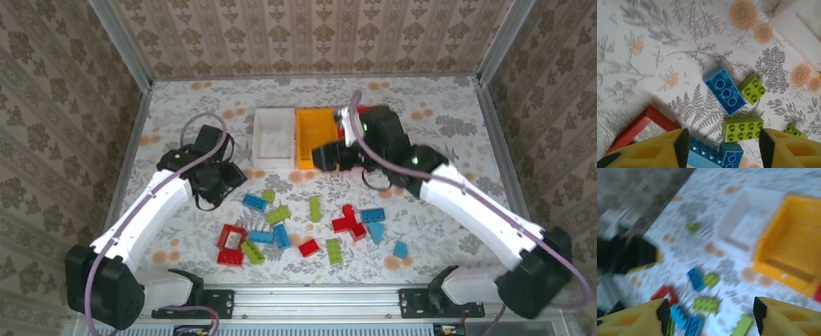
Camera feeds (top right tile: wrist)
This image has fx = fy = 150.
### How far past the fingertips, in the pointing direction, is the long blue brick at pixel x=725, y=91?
roughly 109 mm

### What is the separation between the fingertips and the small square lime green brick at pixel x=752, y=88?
roughly 131 mm

